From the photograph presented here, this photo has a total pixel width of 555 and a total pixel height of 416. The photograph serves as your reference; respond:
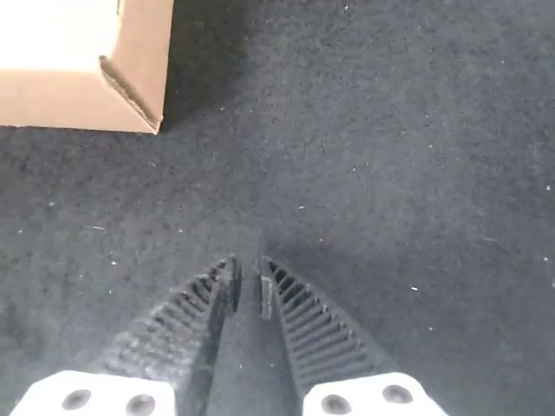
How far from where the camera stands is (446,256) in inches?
5.75

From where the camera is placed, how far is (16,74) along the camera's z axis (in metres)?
0.102

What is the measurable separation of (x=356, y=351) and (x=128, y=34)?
0.100 meters

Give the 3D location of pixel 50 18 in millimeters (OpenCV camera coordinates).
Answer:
(-54, -45, 96)

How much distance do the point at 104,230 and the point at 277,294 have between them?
0.078 m

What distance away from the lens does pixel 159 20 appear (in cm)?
13.6

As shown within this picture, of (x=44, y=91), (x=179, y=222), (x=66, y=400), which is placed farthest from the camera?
(x=179, y=222)

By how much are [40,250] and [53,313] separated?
0.96 inches

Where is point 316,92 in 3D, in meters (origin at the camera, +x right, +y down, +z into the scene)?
(0.018, -0.043, 0.153)

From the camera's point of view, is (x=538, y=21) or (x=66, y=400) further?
(x=538, y=21)

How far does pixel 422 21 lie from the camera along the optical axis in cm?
15.4

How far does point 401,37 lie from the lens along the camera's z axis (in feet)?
0.503

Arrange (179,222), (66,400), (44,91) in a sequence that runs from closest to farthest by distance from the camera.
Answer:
(66,400) < (44,91) < (179,222)

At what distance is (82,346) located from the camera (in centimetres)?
14.7

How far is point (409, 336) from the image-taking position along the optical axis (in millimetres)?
145

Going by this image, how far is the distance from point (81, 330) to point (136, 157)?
68 mm

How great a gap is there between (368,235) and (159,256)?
0.079 metres

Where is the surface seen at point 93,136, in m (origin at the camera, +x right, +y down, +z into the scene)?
(-0.069, -0.026, 0.153)

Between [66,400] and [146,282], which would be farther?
[146,282]

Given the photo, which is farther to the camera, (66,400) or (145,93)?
(145,93)

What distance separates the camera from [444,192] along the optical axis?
0.148 m

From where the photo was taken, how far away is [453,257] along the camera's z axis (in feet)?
0.479

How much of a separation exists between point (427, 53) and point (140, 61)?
10.6 cm
